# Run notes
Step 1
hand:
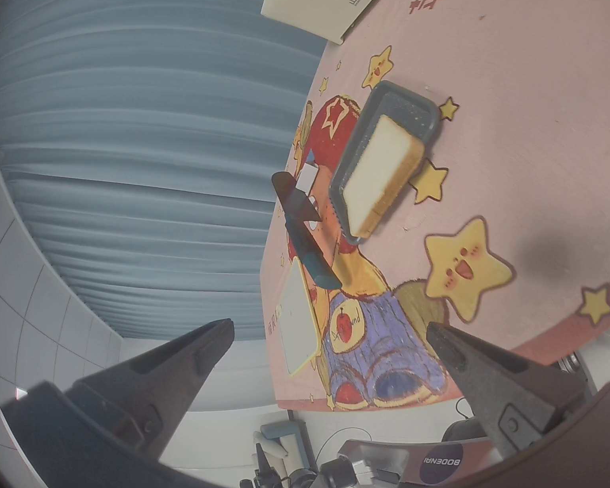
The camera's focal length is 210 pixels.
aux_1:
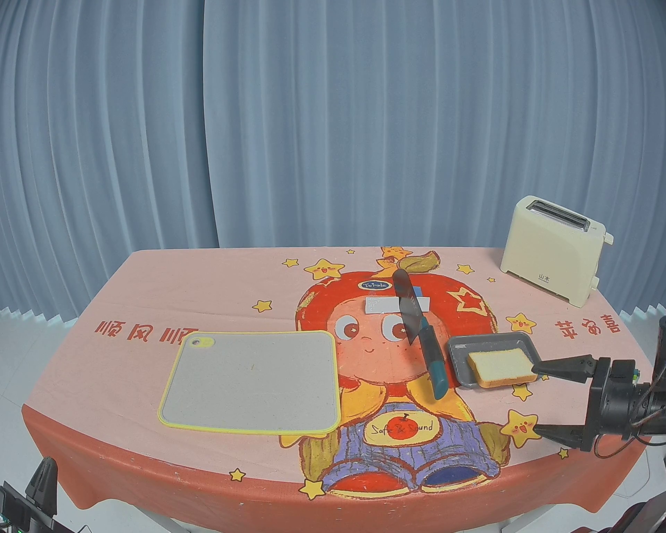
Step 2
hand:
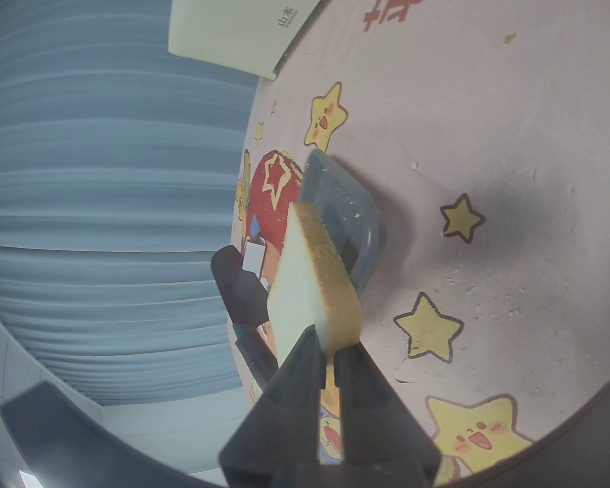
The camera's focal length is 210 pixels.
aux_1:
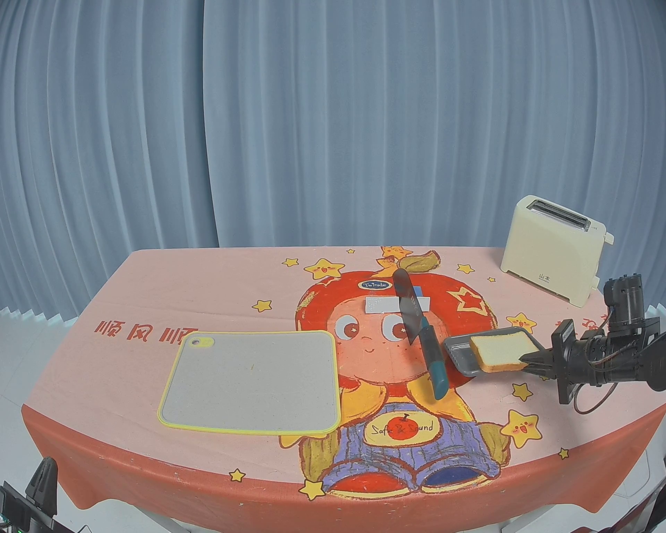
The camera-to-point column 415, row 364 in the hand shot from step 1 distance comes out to 138 millimetres.
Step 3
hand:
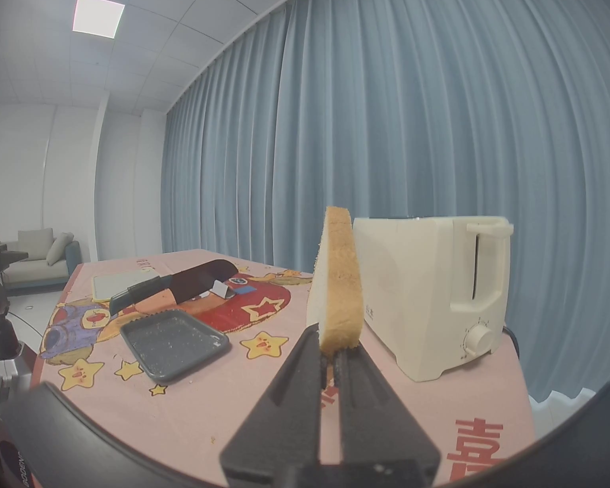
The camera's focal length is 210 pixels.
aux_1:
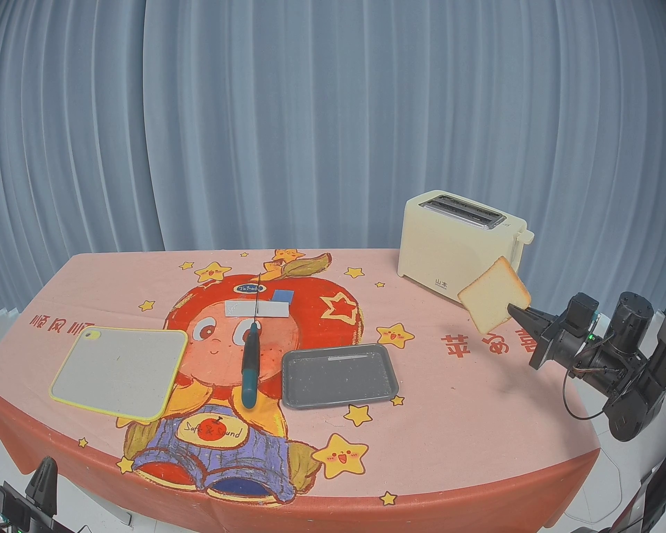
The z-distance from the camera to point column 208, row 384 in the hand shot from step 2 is 2427 millimetres.
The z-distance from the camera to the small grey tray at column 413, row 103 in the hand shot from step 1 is 130 millimetres.
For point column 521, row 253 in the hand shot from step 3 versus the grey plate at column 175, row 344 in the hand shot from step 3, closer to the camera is the grey plate at column 175, row 344 in the hand shot from step 3.
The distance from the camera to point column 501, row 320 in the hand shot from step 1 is 80 millimetres.
